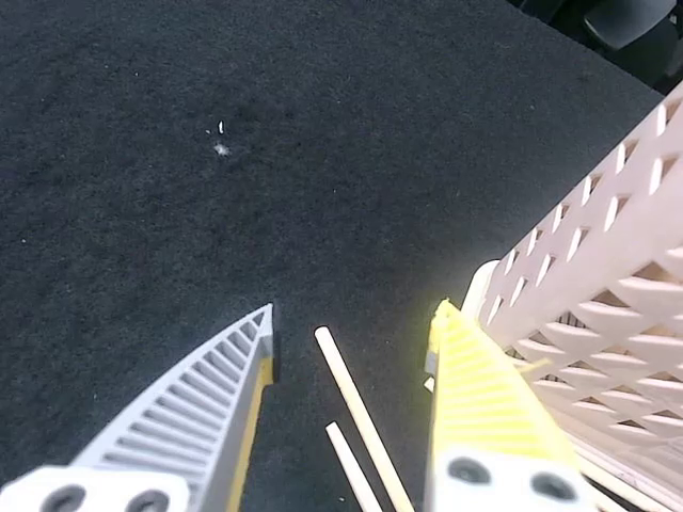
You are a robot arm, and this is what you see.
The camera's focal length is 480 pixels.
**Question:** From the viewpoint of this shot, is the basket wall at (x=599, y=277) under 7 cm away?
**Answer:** no

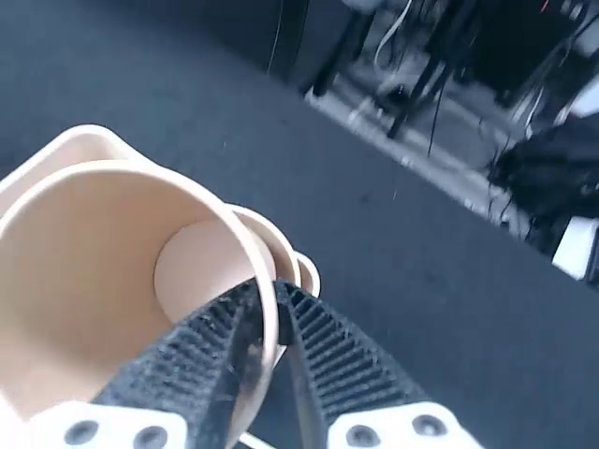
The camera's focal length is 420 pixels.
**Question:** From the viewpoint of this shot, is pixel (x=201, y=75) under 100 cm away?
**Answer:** yes

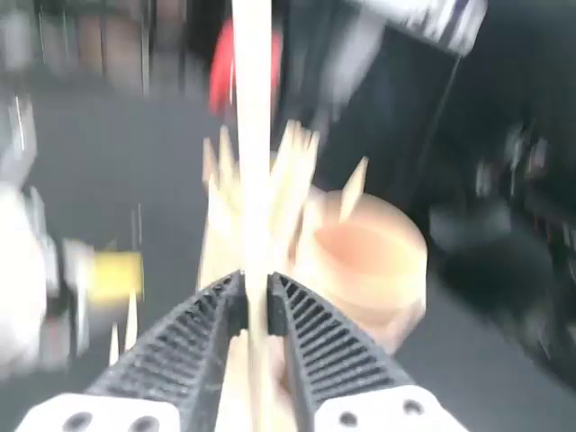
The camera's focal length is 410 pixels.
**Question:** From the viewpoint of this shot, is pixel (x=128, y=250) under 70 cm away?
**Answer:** yes

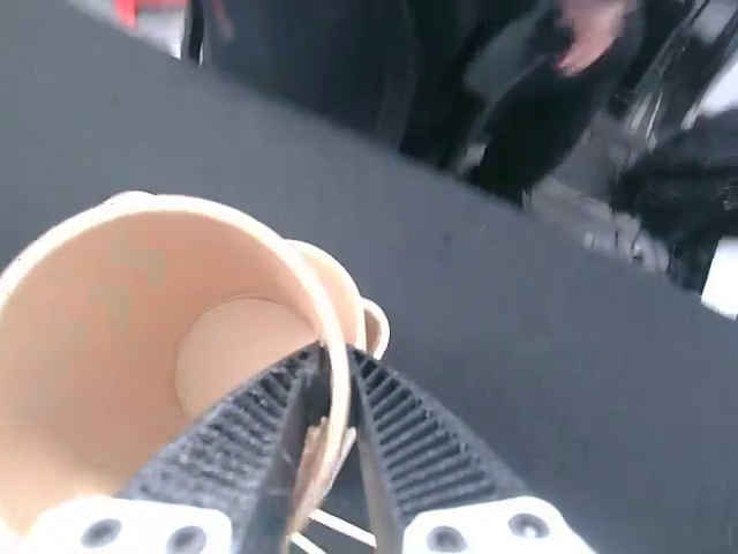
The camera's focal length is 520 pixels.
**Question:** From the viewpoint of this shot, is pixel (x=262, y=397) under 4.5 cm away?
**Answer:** no

